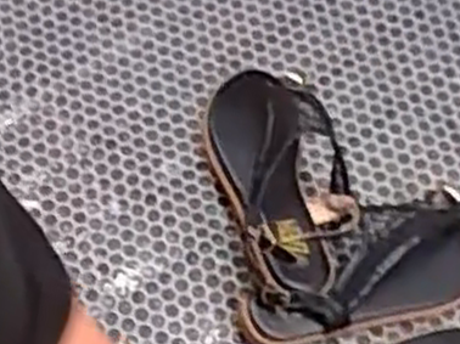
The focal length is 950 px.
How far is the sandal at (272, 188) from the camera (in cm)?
82.3
